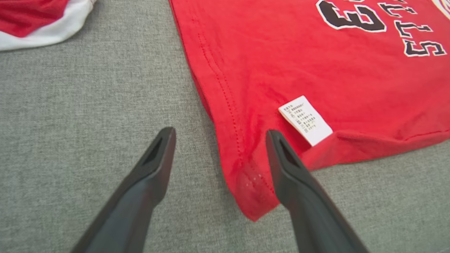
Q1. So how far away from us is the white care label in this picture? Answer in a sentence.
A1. It's roughly 13.6 cm from the lens.

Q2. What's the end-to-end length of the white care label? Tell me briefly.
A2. 2.9 cm.

